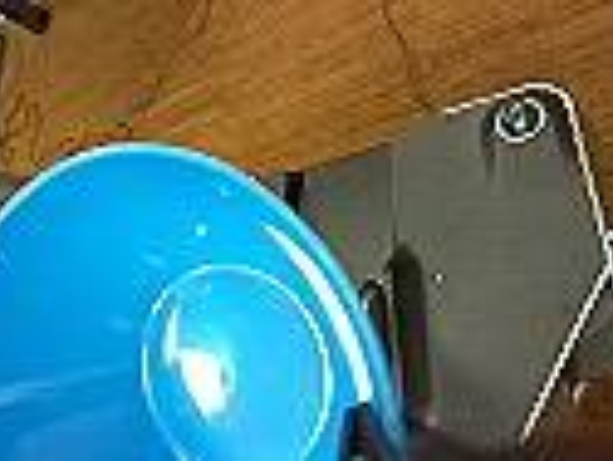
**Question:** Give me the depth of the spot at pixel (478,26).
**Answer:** 30.2in

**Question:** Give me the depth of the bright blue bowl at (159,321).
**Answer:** 8.0in

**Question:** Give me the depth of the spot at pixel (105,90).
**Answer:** 51.4in

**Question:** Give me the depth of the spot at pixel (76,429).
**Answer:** 7.2in

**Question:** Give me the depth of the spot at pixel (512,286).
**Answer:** 19.0in

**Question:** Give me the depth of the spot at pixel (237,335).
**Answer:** 7.4in

